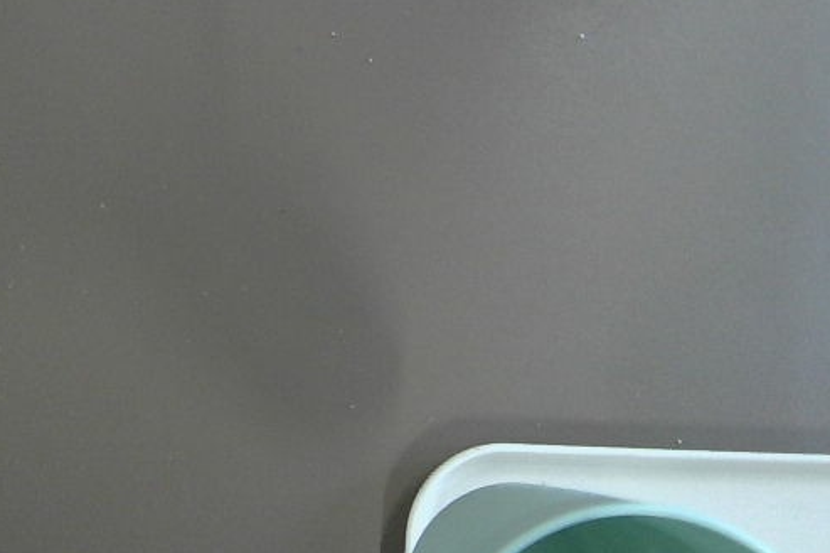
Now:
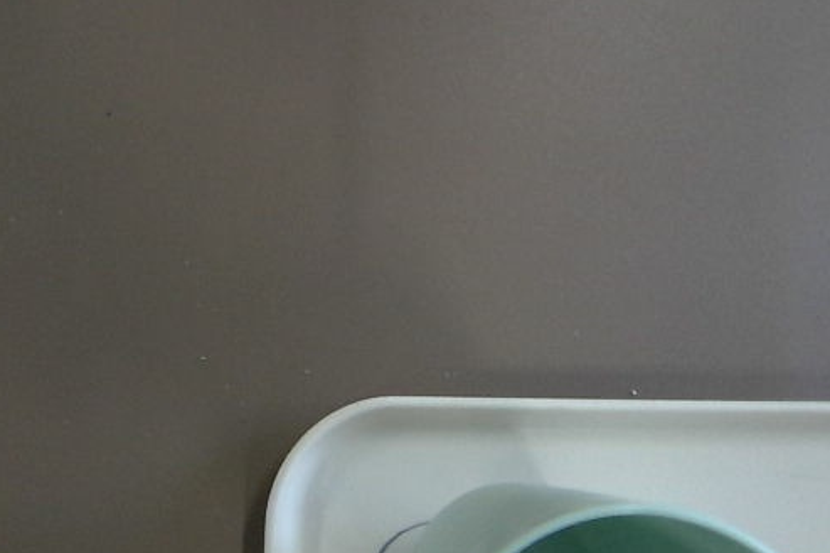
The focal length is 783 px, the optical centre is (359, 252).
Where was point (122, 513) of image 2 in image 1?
[290, 527]
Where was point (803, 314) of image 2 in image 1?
[810, 386]
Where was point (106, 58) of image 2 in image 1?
[281, 167]
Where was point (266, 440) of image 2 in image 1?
[401, 474]
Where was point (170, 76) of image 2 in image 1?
[331, 183]
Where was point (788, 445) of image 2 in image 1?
[793, 487]
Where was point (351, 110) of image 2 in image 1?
[470, 215]
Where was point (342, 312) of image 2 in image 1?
[460, 375]
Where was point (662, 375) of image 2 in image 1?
[701, 430]
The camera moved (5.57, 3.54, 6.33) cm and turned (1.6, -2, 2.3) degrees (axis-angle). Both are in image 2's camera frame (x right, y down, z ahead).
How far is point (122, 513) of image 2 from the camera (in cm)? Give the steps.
In image 1: (290, 527)
Lens distortion: small
Corrected for the turn = (290, 527) rotated by (-1.6, 2, -2.3) degrees = (329, 553)
Shift in x = 329 - 122 = 207 px
Pixels from centre = 329 - 359 = -30 px
Depth = (focal length * move right - pixels from centre * move ahead) / shift = (783 * 5.57 - (-30) * 6.33) / 207 = (4361.31 - (-189.9)) / 207 = 4551.21 / 207 = 22.0 cm
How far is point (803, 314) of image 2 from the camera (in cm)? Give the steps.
In image 1: (810, 386)
Lens distortion: small
Corrected for the turn = (810, 386) rotated by (-1.6, 2, -2.3) degrees = (855, 392)
Shift in y = 392 - 314 = 78 px
Pixels from centre = 392 - 252 = 140 px
Depth = (focal length * move down - pixels from centre * move ahead) / shift = (783 * 3.54 - 140 * 6.33) / 78 = (2771.82 - 886.2) / 78 = 1885.62 / 78 = 24.2 cm
